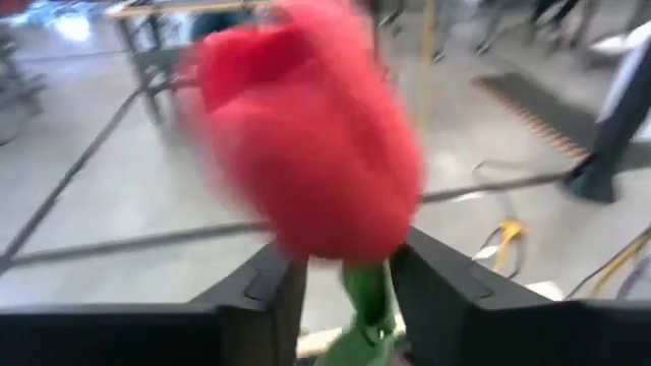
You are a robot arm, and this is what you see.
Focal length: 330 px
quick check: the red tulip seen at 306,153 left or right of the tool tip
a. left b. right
a. left
